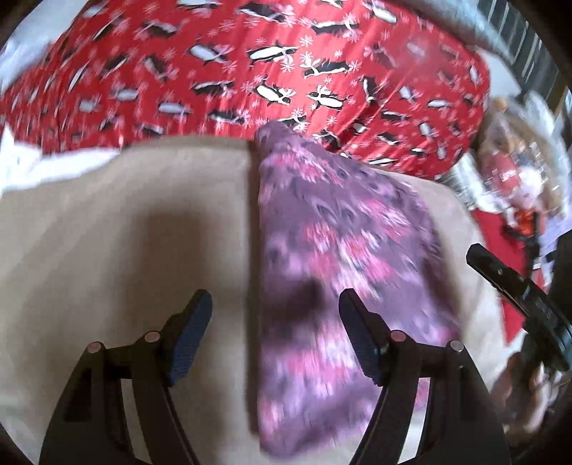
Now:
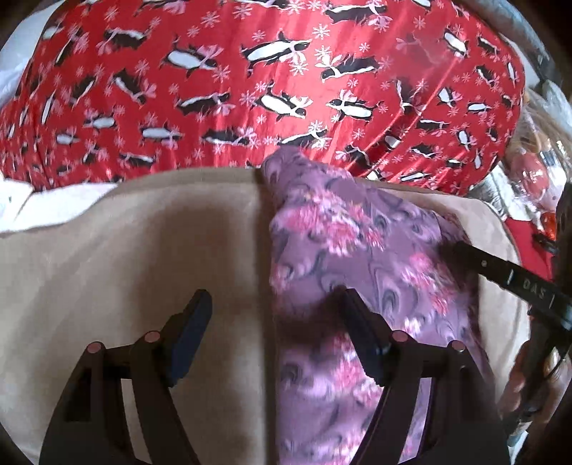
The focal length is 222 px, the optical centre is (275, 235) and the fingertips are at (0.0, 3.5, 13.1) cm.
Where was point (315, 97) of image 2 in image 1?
[298, 89]
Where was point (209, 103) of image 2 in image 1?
[217, 88]
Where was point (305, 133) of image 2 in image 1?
[288, 117]
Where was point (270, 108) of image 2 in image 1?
[263, 95]
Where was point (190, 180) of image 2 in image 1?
[192, 144]
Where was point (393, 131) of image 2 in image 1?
[360, 120]
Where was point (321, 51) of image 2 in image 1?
[305, 55]
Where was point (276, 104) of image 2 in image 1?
[268, 93]
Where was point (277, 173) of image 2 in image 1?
[267, 137]
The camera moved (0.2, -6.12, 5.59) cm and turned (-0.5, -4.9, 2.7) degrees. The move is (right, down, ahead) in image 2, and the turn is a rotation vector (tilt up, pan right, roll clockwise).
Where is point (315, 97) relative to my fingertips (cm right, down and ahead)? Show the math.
Same point in image 1: (298, 89)
Lens distortion: too large to triangulate
Depth by eye ≈ 19.9 cm
Right of the camera ≈ 4.2 cm
Down from the camera ≈ -14.6 cm
From the fingertips = (right, down, depth) − fingertips = (4.2, -14.6, 19.9) − (0.0, 3.5, 13.1) = (4.2, -18.1, 6.8) cm
Between the fingers? no
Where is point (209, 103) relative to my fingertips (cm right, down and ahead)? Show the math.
Same point in image 1: (217, 88)
Lens distortion: too large to triangulate
Depth by eye ≈ 19.8 cm
Right of the camera ≈ -7.1 cm
Down from the camera ≈ -14.0 cm
From the fingertips = (right, down, depth) − fingertips = (-7.1, -14.0, 19.8) − (0.0, 3.5, 13.1) = (-7.1, -17.5, 6.7) cm
Between the fingers? no
